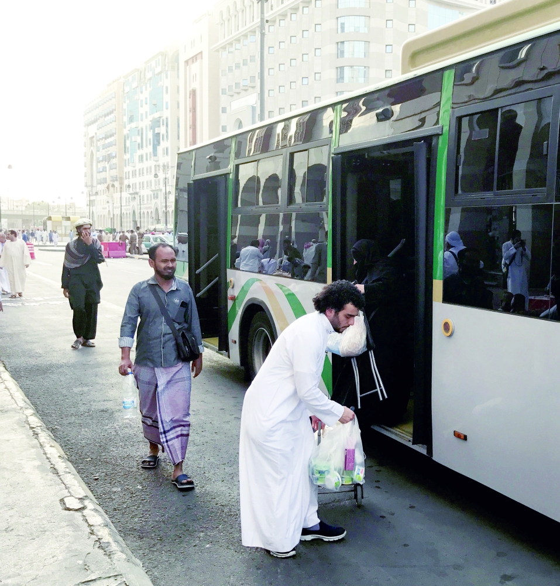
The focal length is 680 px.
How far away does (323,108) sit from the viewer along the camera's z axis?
600cm

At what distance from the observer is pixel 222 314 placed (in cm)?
849

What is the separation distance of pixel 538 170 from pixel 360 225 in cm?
221

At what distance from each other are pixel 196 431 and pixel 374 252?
241 cm

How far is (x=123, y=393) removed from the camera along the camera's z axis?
8.00 m

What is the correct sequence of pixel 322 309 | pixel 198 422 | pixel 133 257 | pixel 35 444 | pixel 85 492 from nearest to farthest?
pixel 322 309 < pixel 85 492 < pixel 35 444 < pixel 198 422 < pixel 133 257

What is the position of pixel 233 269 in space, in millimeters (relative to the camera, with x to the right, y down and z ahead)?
(-550, -282, 8148)

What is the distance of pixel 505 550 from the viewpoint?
13.2 ft

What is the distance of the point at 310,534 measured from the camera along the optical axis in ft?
13.5

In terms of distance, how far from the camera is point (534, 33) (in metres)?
3.75

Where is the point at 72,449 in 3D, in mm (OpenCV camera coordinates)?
(-1810, 1368, 5980)

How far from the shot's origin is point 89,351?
34.7 feet

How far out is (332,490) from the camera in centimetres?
452

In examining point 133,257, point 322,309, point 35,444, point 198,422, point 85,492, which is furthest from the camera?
point 133,257

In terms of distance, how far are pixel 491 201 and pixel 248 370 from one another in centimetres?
452

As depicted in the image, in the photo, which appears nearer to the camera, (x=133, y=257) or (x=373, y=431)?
(x=373, y=431)

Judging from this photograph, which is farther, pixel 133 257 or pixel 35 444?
pixel 133 257

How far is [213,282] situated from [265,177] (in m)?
2.41

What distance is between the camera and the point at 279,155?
6.83 metres

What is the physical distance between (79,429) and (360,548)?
3459 mm

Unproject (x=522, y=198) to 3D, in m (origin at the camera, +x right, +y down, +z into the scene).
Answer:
(1.34, -0.52, 3.79)

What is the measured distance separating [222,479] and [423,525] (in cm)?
162
